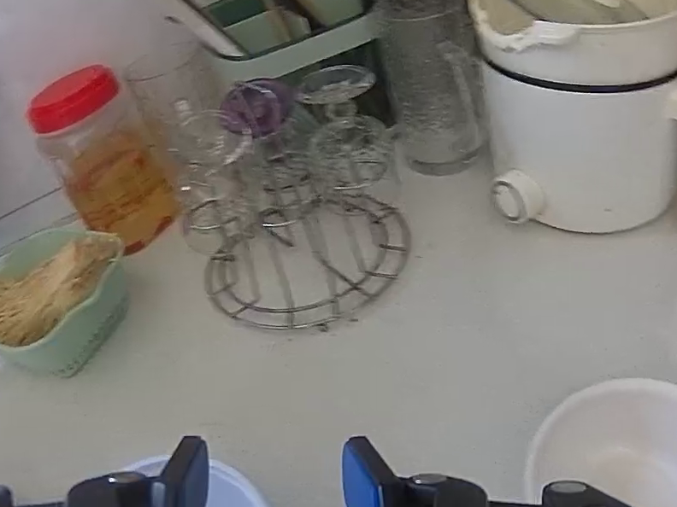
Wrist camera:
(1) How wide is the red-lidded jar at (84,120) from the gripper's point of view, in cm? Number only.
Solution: 9.3
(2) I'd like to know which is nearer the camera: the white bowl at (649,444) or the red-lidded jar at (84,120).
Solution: white bowl
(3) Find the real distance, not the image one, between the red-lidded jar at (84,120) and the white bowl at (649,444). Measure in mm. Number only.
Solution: 498
